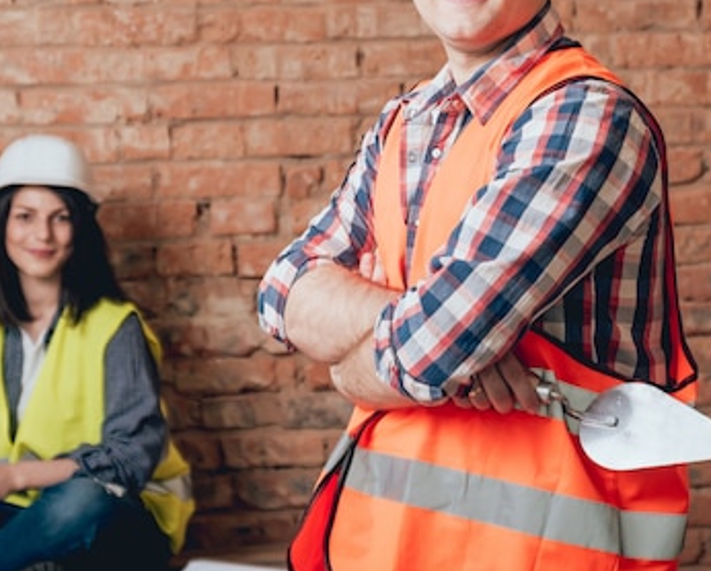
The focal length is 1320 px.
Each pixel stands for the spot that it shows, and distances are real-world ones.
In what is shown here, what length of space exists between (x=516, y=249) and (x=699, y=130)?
2.10 metres

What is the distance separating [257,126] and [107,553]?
104cm

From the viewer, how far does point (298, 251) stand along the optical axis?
5.42 feet

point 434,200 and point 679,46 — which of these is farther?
point 679,46

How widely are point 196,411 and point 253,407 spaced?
139mm

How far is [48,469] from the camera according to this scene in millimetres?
2853

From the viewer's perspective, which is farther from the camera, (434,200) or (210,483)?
(210,483)

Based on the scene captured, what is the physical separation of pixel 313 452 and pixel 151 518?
0.48m

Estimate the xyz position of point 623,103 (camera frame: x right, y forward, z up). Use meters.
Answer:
(0.26, 1.29, 0.18)

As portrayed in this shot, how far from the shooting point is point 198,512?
322cm

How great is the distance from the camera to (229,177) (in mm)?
3124

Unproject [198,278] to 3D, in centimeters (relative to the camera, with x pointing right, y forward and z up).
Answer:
(-38, 316, 2)

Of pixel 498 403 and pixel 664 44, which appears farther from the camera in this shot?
pixel 664 44

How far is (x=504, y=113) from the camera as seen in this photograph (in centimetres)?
135

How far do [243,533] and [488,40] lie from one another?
2066 mm

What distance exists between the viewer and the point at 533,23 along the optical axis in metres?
1.42

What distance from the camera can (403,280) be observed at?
4.76ft

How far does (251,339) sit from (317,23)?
0.77m

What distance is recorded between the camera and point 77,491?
2804mm

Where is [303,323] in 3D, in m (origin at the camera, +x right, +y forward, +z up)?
(-0.06, 1.54, -0.04)

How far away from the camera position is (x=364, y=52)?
123 inches
